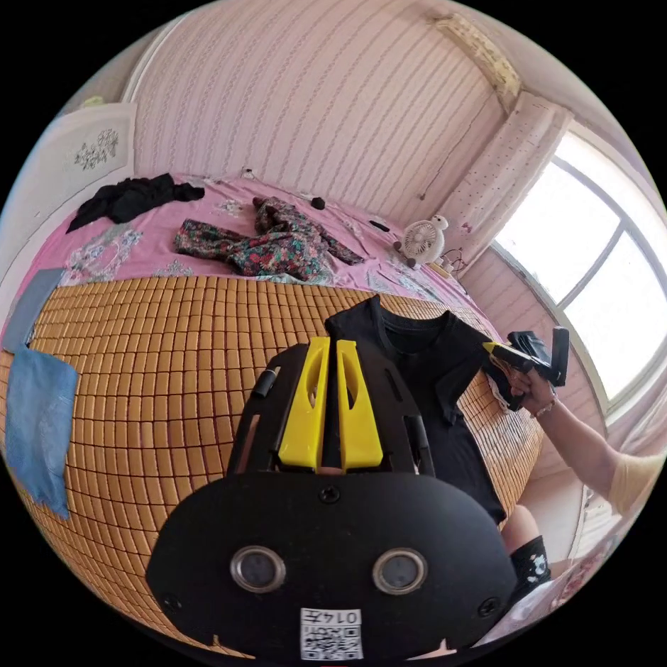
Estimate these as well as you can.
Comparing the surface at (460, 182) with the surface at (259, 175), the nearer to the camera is the surface at (259, 175).
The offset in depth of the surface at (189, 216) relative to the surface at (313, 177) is -2 feet.
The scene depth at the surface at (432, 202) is 5 feet.
